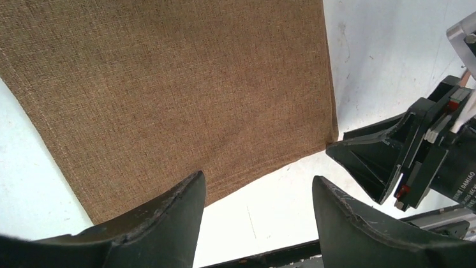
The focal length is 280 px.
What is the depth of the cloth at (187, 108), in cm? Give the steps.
True size ≈ 26.9 cm
Edges: (24, 108), (334, 108)
Apparent size = 334 − 24 = 310 px
Distance = focal length × true size / apparent size = 280 × 26.9 / 310 = 24.3 cm
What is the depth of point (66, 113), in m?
0.200
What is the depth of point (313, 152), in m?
0.306
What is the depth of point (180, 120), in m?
0.237
